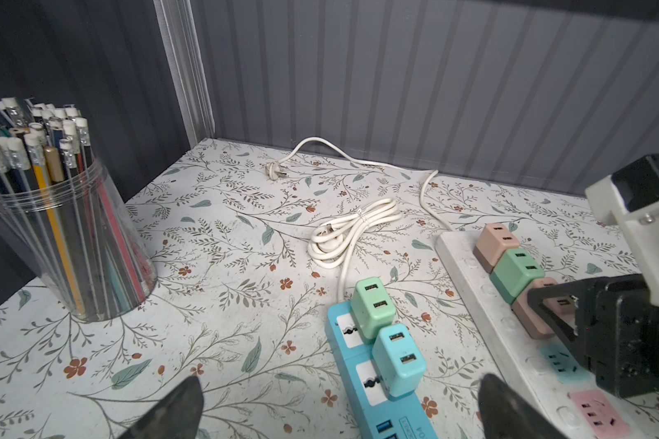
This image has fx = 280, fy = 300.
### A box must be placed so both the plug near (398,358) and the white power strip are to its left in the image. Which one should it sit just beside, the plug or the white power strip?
the white power strip

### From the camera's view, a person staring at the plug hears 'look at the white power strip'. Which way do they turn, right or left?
right

